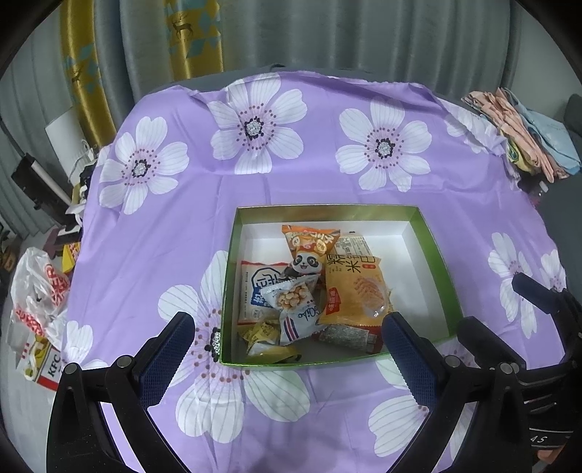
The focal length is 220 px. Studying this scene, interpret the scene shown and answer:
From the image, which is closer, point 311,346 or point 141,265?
point 311,346

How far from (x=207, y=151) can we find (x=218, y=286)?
322 mm

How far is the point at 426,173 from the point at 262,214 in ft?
1.29

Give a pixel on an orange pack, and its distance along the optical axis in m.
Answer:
(309, 238), 0.294 m

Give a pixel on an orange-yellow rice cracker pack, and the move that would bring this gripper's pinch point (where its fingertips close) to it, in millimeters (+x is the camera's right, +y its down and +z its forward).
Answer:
(354,291), offset (66, 9, 85)

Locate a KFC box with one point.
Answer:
(47, 367)

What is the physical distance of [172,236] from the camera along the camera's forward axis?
13.54 inches

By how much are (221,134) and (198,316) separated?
358 millimetres

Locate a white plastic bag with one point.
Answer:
[40,291]

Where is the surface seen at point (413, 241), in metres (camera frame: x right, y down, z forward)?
(0.195, -0.011, 0.313)

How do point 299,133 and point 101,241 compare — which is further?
point 299,133

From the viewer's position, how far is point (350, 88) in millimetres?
370

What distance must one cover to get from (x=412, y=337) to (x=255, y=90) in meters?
0.49

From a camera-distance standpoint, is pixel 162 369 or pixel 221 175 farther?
pixel 221 175

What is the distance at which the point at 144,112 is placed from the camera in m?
0.38

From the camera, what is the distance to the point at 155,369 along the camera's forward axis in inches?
2.52

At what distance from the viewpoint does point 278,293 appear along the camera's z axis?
0.25m

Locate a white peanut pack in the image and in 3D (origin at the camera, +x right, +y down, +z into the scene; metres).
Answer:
(291, 296), at (0.003, 0.052, 0.237)

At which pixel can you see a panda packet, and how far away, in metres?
(307, 263), 0.271 metres

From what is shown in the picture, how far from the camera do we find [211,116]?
0.39 metres

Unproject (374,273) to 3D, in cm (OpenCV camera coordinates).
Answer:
(9.4, 2.8, 23.3)

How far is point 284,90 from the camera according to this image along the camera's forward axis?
0.39m

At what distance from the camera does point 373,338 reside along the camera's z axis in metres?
0.23
